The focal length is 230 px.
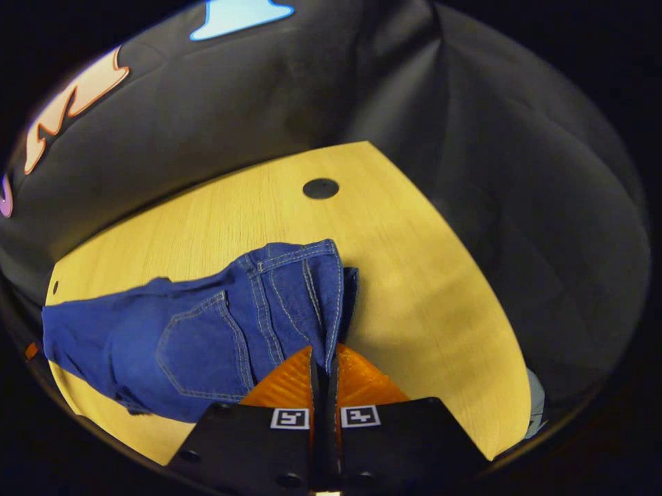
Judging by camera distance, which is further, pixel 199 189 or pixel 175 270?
pixel 199 189

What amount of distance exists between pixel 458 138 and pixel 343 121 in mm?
303

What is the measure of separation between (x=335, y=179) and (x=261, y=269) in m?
0.22

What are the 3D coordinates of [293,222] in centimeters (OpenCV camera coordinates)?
(-5.1, -4.0, 29.5)

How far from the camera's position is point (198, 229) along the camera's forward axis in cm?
29.6

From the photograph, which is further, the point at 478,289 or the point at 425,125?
the point at 425,125

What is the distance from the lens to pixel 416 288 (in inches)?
8.86

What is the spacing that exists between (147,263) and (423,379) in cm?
41.0

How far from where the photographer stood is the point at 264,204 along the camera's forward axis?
12.59 inches

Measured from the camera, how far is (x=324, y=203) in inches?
12.38

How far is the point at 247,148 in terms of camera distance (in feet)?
1.10

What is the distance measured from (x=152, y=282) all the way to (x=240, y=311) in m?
0.16

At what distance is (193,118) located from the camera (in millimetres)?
243

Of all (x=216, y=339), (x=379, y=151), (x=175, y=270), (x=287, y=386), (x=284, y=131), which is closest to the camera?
(x=287, y=386)

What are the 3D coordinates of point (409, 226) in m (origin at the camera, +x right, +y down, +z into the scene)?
(0.105, -0.032, 0.282)

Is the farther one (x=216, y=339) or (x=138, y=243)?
(x=138, y=243)

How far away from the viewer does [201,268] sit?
252 millimetres

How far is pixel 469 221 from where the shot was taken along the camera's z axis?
1.760ft

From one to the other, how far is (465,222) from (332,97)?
504mm

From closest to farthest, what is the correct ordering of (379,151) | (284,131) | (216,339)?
1. (216,339)
2. (284,131)
3. (379,151)

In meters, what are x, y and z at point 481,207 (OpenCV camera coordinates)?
(0.402, -0.126, 0.482)

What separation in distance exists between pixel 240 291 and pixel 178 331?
0.306 ft

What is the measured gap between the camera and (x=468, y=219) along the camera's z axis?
536 mm
